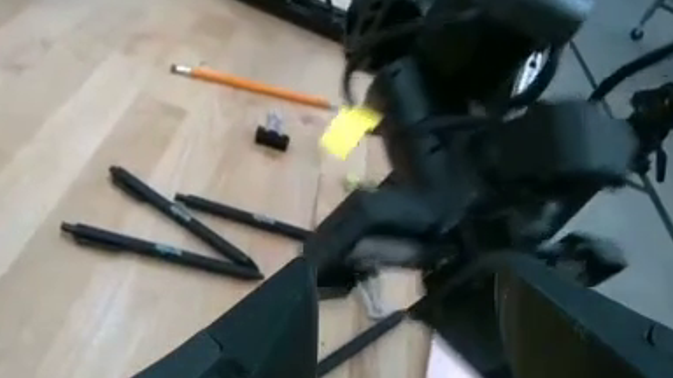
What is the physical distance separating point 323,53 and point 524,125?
21.19 inches

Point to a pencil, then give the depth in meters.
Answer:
(251, 84), 0.625 meters

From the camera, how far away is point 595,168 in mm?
231

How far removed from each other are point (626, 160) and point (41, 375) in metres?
0.325

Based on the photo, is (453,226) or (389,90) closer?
(453,226)

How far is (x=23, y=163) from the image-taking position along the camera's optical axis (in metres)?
0.430

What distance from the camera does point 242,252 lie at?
17.27 inches

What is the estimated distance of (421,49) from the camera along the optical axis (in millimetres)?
303

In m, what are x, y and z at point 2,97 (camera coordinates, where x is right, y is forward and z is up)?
(-0.276, 0.471, 0.076)

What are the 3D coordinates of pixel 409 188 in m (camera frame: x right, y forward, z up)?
(0.036, 0.282, 0.001)

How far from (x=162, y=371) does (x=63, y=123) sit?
1.536ft

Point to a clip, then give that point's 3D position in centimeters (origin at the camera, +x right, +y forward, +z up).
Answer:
[272, 132], at (-6.3, 56.3, 5.7)

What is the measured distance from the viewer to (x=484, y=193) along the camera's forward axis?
0.848 feet

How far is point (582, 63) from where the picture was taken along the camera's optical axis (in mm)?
3883

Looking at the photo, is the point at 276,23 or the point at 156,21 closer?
the point at 156,21

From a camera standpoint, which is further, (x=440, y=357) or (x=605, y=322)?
(x=440, y=357)

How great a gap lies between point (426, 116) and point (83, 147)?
30.3cm

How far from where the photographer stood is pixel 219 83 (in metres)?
0.609

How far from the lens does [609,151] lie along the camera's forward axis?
0.237 meters
